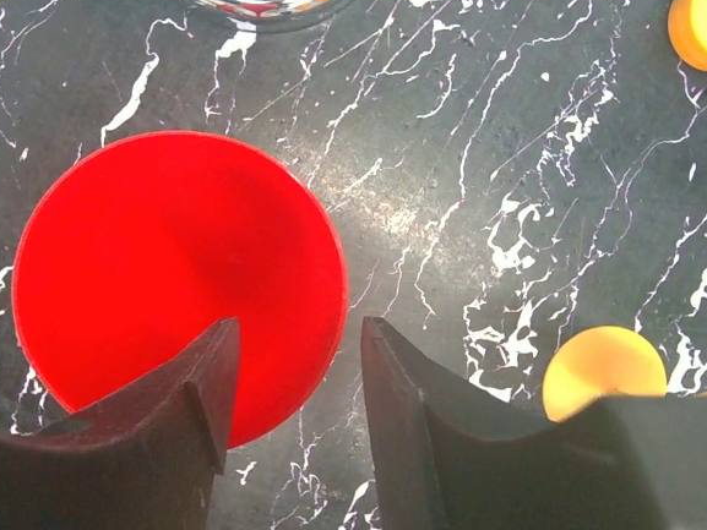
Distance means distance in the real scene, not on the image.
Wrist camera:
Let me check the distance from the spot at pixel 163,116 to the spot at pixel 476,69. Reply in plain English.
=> It comes to 17.4 cm.
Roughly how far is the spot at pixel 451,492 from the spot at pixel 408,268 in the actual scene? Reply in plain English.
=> It comes to 24.3 cm.
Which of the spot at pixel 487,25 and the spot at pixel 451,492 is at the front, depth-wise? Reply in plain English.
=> That's the spot at pixel 451,492.
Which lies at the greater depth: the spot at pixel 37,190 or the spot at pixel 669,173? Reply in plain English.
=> The spot at pixel 669,173 is the more distant one.
